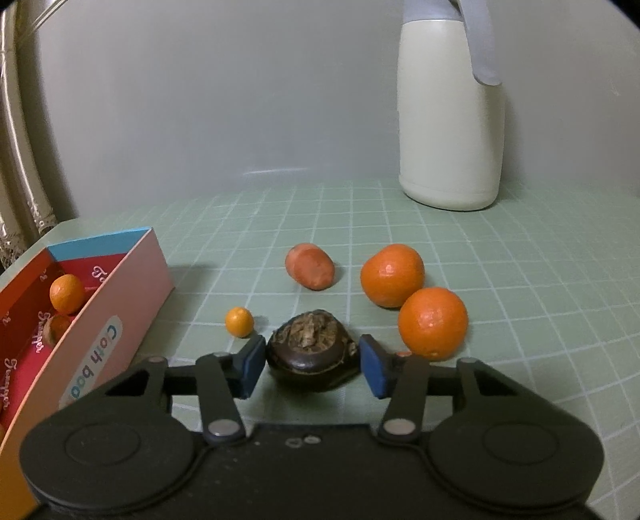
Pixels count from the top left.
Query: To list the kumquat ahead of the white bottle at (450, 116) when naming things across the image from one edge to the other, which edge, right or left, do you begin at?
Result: Left
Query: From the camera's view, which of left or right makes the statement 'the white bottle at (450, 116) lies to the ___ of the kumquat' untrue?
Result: Left
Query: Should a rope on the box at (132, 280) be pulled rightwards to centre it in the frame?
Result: Yes
